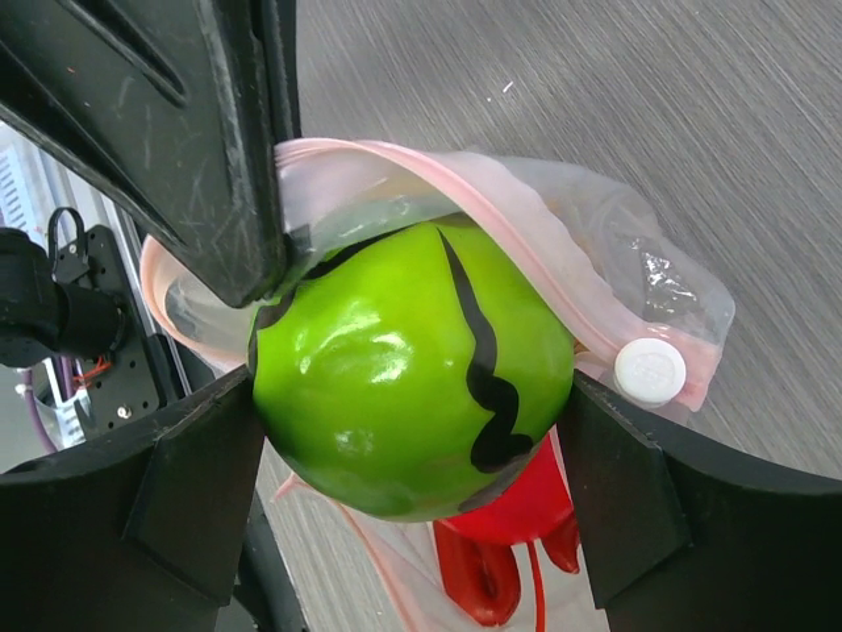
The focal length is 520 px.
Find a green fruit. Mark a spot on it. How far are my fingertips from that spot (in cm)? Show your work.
Where the fingertips would meet: pixel (413, 378), depth ≈ 14.9 cm
Green fruit: pixel (399, 365), depth ≈ 10.0 cm
Forward = object depth - fingertip depth = 10.0 - 14.9 = -4.9 cm
Right of the fingertips ≈ -0.2 cm
Down from the fingertips ≈ -0.8 cm
Distance = √(forward² + right² + down²) = √((-4.9)² + (-0.2)² + (-0.8)²) = 5.0 cm
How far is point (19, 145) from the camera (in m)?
0.552
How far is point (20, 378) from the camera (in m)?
0.493
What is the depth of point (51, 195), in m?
0.527
